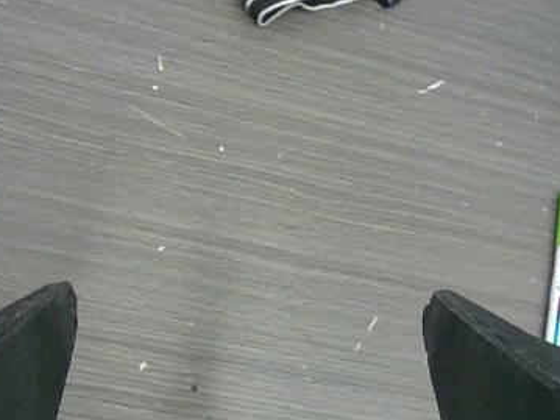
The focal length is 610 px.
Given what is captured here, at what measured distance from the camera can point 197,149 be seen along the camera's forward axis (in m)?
0.37

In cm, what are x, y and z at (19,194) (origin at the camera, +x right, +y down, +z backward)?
(-14.4, -0.9, -33.1)

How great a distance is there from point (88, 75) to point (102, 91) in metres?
0.01

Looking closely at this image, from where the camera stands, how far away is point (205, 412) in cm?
32.0

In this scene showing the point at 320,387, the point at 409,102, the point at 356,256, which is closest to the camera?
the point at 320,387

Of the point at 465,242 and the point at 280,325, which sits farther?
the point at 465,242

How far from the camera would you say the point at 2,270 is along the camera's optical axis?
0.32 metres

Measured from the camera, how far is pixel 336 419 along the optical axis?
338 millimetres

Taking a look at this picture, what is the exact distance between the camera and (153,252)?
0.34m

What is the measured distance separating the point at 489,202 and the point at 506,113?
7.3 cm

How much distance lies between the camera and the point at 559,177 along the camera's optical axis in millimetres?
435

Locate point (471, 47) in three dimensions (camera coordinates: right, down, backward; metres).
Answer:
(0.139, -0.118, -0.452)

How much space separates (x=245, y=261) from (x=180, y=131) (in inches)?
3.47

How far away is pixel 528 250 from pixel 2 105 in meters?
0.34

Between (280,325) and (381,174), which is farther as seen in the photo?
(381,174)

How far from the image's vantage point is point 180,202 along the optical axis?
0.35m

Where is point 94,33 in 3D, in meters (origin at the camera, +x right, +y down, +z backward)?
(-0.115, -0.109, -0.374)

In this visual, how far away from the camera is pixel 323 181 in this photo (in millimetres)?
383

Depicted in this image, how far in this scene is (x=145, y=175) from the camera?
35.4 centimetres

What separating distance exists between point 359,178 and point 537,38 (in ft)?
0.65

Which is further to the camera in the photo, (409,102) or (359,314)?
(409,102)

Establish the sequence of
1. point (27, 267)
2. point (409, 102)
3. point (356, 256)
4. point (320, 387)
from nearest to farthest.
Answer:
point (27, 267)
point (320, 387)
point (356, 256)
point (409, 102)

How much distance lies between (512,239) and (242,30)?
22.4 centimetres
